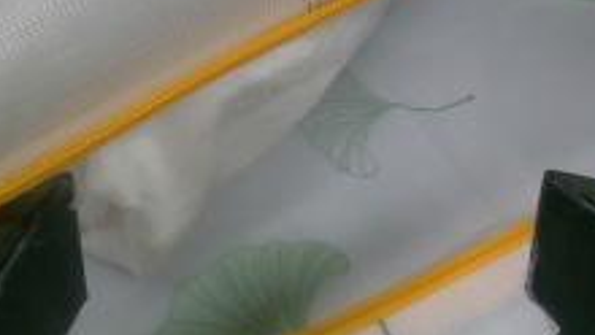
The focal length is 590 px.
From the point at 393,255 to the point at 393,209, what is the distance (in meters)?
0.015

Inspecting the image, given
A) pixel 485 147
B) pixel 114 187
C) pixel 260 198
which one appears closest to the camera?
pixel 114 187

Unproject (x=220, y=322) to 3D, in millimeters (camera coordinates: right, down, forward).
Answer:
(-18, 36, 134)

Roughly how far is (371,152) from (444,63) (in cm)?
5.6

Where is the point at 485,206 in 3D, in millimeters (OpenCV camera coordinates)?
(53, 11, 173)

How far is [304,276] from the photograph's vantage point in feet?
0.480

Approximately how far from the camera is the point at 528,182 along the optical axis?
183 millimetres

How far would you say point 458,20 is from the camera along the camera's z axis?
0.233 m

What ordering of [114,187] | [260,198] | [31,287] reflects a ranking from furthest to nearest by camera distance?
1. [260,198]
2. [114,187]
3. [31,287]

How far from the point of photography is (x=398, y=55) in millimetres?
211

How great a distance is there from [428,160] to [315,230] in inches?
1.82

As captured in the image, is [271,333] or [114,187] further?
[271,333]

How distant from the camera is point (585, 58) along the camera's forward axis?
229 millimetres

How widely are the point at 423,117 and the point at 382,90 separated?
1.6cm

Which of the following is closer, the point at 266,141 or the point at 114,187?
the point at 114,187

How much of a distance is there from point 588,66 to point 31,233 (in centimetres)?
21.2

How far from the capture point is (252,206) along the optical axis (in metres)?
0.157

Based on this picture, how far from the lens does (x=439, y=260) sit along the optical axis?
157 millimetres

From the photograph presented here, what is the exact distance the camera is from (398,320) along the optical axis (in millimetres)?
144

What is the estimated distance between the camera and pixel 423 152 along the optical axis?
18.2 cm

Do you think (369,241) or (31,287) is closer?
(31,287)

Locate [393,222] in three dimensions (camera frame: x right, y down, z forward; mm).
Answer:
(26, 15, 162)
